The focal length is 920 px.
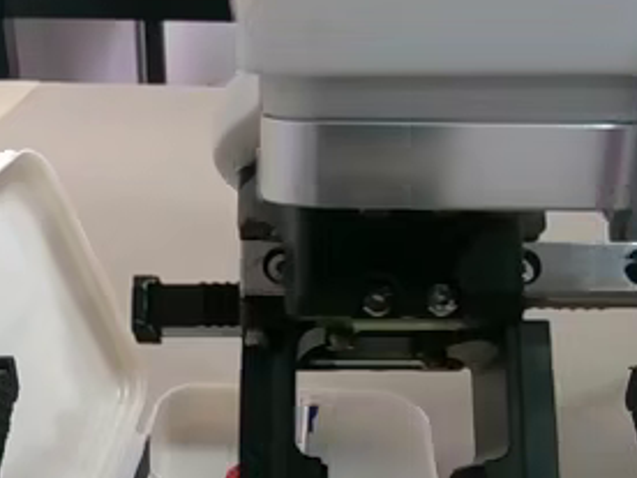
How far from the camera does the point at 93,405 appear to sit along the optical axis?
270 mm

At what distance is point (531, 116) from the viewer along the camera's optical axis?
0.341 feet

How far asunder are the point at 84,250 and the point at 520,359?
6.27 inches

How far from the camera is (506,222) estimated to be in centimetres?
14.3

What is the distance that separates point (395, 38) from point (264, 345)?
7.4cm

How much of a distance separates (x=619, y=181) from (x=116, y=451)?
7.80 inches

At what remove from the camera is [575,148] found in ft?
0.343

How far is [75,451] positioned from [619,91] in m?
0.195

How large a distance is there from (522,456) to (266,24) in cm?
8.5

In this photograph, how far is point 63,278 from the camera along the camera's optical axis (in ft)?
0.877

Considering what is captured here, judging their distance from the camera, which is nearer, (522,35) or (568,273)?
(522,35)

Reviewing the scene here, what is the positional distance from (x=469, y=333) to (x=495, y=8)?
6.9 cm

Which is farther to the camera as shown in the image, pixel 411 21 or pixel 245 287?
pixel 245 287

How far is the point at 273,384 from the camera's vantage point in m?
0.157

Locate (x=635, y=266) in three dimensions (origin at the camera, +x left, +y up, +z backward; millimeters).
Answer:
(-52, -5, -155)

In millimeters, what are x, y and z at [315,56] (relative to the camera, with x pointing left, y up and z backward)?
(1, 19, -101)

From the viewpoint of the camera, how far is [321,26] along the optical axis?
0.327 ft

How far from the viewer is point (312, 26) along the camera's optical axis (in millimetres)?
100

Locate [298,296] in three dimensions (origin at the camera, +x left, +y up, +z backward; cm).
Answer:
(0.3, -0.9, -14.6)

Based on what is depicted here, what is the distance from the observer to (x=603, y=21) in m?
0.099
